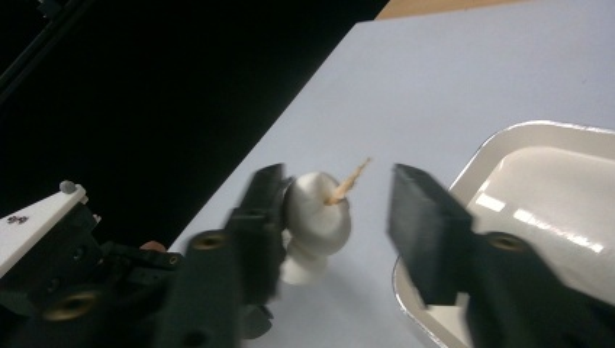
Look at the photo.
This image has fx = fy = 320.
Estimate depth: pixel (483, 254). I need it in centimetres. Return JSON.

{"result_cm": 6.6}

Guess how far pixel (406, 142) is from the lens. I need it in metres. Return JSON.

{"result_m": 0.292}

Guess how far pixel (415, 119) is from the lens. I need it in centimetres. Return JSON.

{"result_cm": 30.3}

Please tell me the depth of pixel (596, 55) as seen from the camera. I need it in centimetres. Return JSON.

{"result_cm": 22.3}

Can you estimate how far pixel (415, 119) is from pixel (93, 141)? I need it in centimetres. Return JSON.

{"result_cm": 83.7}

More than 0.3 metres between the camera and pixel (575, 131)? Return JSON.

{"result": false}

